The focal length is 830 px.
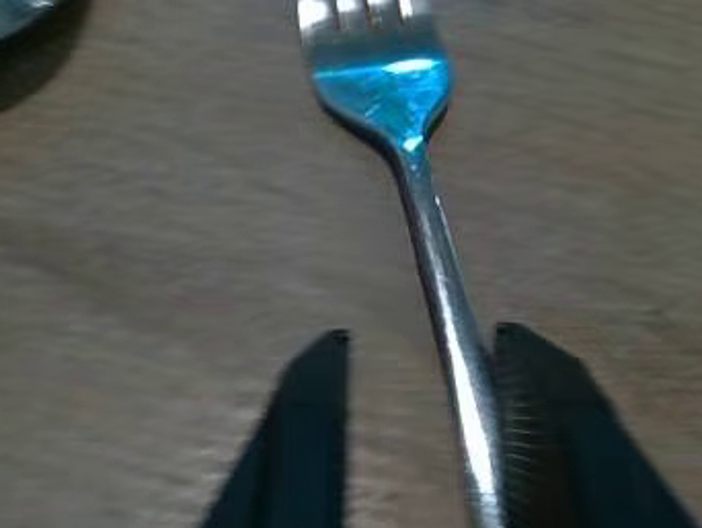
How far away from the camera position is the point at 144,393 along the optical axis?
0.365 feet

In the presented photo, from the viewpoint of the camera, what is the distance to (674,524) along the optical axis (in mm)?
72

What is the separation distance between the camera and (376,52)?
0.13 m

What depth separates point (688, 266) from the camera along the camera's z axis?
12.2 centimetres

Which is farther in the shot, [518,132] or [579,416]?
[518,132]

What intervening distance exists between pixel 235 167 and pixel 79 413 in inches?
1.71

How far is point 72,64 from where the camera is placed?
0.13 metres

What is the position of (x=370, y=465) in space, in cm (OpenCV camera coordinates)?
(0.3, 2.6, 10.8)

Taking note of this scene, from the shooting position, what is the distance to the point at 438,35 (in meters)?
0.14

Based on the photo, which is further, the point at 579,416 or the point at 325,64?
the point at 325,64

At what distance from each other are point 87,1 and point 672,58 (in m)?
0.10

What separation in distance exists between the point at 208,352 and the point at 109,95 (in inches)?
1.87

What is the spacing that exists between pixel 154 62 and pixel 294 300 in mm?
49

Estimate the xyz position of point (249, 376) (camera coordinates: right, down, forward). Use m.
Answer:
(-0.014, 0.015, 0.113)

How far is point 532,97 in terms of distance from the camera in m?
0.13

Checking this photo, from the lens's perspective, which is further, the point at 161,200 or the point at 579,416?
the point at 161,200

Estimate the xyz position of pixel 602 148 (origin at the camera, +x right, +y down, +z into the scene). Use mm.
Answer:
(39, -18, 130)

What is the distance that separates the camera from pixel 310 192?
0.414 ft

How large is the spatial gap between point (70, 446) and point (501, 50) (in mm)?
91

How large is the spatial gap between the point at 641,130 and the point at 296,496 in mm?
89

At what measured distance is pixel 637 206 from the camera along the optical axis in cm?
12.6
